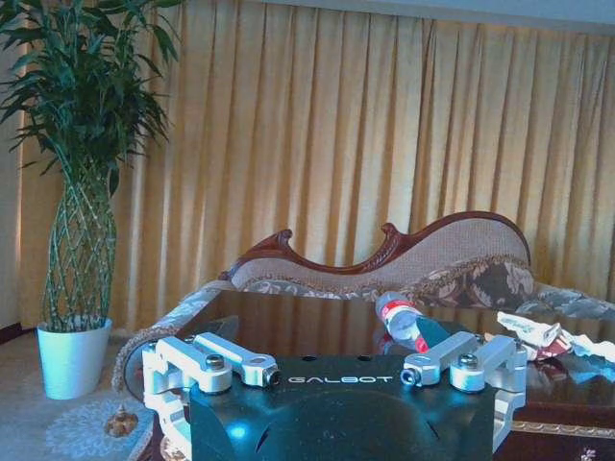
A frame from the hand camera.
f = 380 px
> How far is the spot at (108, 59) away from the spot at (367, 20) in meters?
Around 1.62 m.
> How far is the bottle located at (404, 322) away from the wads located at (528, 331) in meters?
Around 0.21 m.
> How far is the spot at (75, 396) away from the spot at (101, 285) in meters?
Around 0.55 m.
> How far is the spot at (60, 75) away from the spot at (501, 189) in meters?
Around 2.66 m.
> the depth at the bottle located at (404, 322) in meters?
Around 0.64 m.
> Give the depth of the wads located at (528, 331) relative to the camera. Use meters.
Around 0.63 m.
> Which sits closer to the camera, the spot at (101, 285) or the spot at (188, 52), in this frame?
The spot at (101, 285).
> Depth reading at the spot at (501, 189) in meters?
Around 2.63 m.
